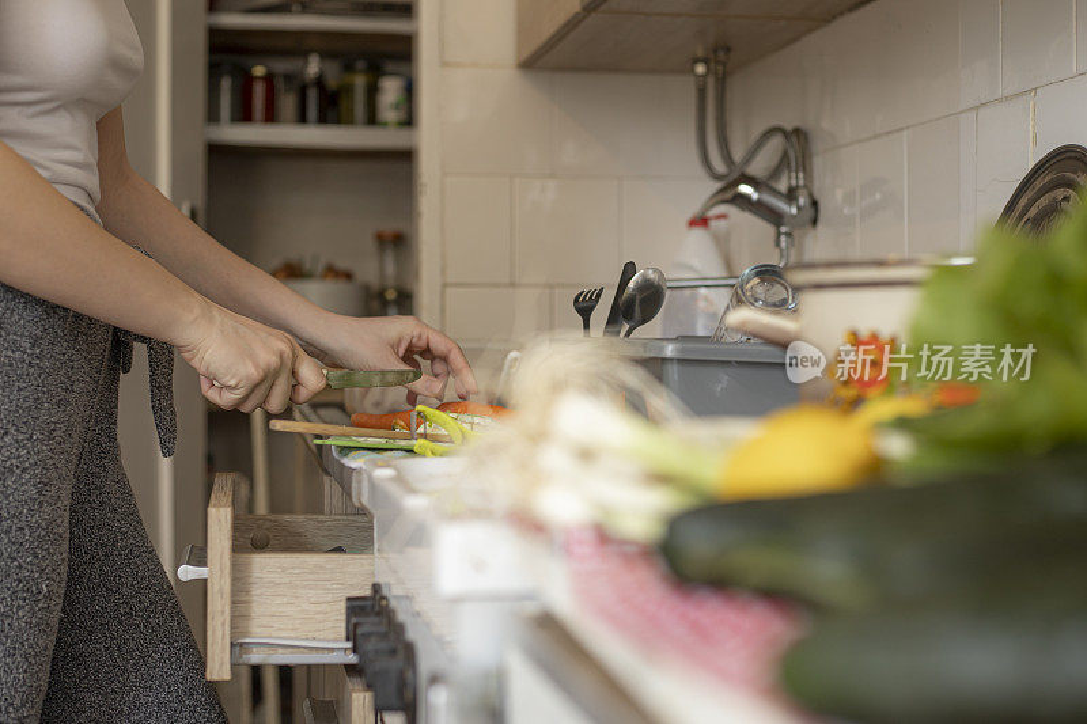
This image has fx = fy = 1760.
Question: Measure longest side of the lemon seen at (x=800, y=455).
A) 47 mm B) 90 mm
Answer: B

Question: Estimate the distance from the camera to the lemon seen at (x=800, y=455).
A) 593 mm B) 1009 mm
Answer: B

